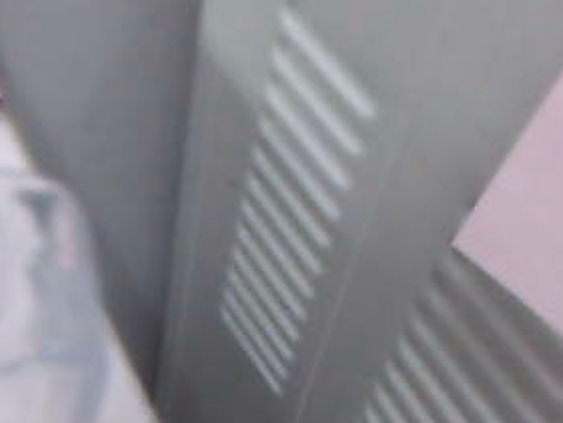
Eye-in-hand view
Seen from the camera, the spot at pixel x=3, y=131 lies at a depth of 0.190 metres.
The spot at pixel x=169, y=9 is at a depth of 0.351 metres.
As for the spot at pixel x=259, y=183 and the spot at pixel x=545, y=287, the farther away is the spot at pixel x=259, y=183.
